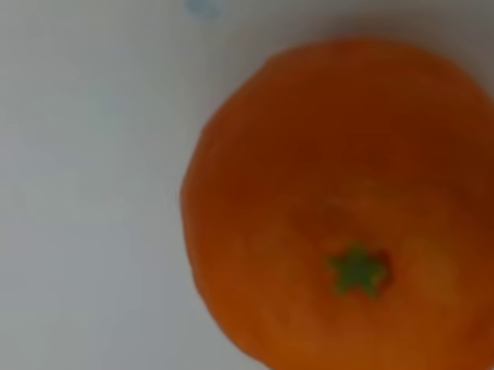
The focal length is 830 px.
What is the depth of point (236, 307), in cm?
14.9
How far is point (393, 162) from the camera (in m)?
0.141
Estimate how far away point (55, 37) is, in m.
0.191
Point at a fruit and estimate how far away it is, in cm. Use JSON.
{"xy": [373, 214], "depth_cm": 13.9}
